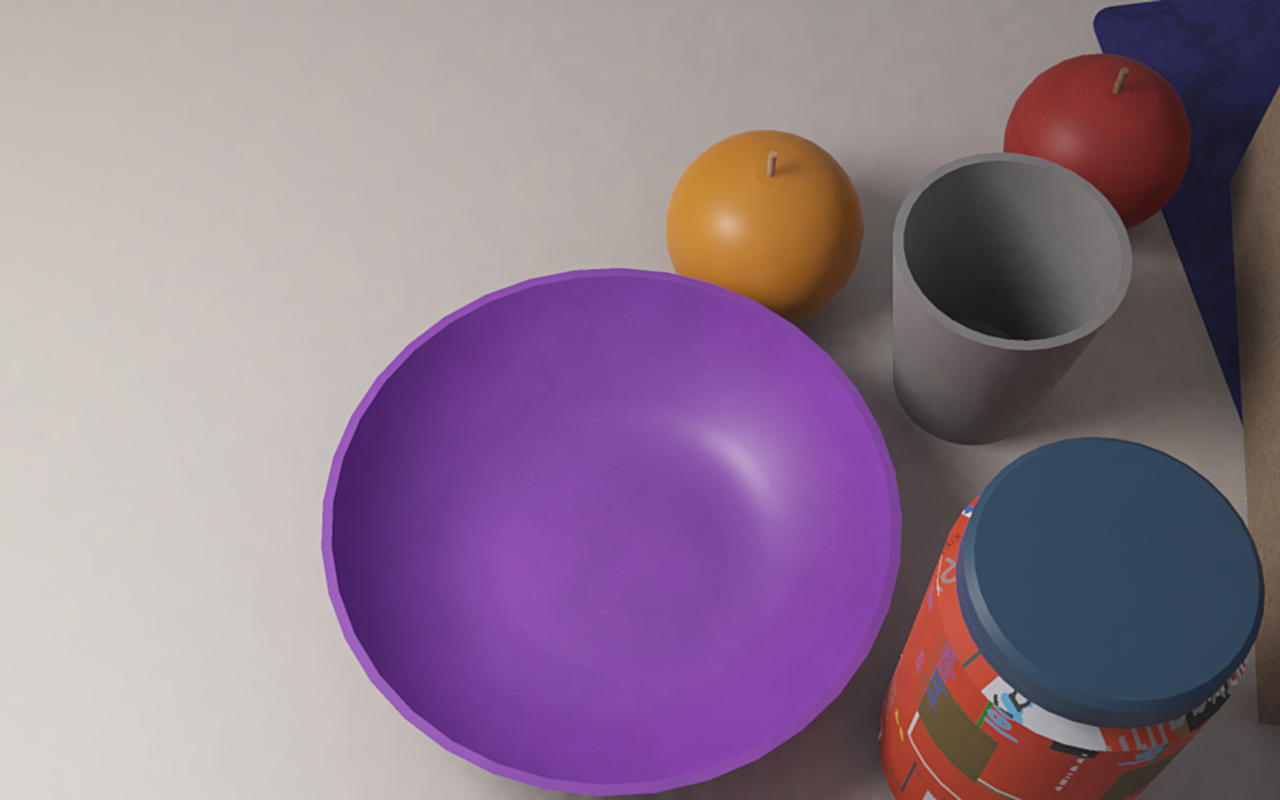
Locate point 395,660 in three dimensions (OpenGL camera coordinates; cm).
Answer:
(-7.0, -7.4, -47.7)

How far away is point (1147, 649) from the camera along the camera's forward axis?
1.196ft

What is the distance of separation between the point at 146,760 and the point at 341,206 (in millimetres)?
203

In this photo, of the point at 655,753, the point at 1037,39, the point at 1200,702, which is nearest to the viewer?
the point at 1200,702

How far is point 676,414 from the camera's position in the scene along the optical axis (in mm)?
539

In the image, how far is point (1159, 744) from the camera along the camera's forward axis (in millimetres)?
375

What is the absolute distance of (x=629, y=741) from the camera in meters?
0.48

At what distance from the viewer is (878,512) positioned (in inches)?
19.38

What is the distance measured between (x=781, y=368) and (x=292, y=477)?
160 millimetres

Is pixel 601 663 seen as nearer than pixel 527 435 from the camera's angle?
Yes

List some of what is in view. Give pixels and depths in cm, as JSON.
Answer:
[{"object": "jar", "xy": [1073, 630], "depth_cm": 36.7}]

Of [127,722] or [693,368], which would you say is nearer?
[127,722]

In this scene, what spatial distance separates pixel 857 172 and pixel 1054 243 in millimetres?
99

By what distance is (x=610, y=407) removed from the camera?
0.54 meters

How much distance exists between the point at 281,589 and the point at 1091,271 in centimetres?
26.7

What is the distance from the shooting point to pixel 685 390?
0.54 meters

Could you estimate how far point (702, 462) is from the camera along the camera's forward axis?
53.5 centimetres

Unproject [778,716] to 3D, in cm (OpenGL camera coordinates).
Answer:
(3.9, -8.9, -46.8)
